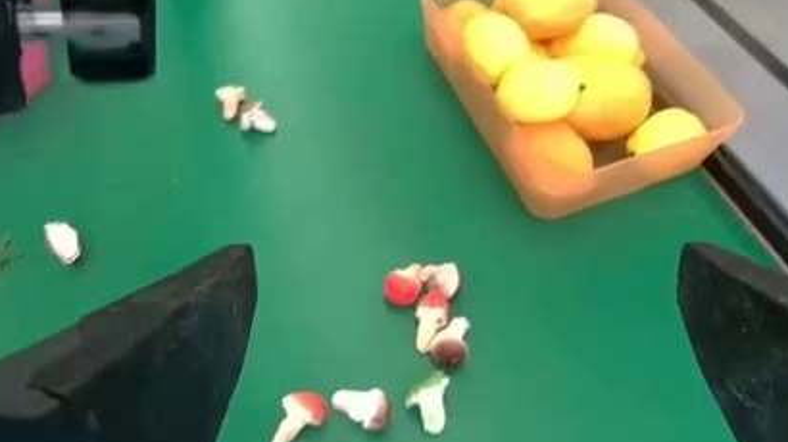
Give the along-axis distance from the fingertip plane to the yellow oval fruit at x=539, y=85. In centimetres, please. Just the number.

37.3

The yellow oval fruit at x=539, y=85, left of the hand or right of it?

right

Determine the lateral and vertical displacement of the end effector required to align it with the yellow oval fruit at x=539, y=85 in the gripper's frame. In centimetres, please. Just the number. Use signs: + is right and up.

[8.5, -5.2]

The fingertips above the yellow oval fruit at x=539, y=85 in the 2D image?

no

